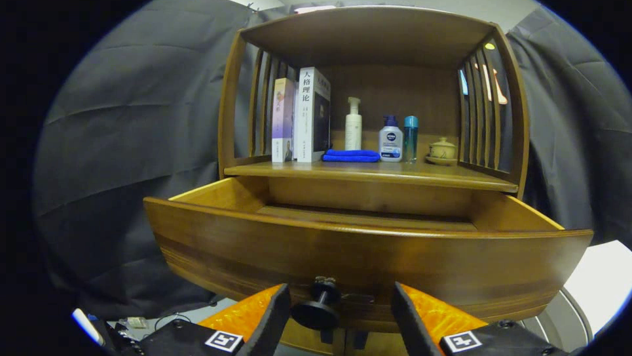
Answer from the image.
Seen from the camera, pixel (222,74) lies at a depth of 94.9cm.
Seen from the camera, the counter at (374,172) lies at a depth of 32.6cm.
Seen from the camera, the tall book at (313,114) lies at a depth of 48.2cm.
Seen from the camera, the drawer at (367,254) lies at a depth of 13.6cm.
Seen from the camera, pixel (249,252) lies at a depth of 17.3cm.
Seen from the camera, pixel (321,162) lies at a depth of 49.3cm.
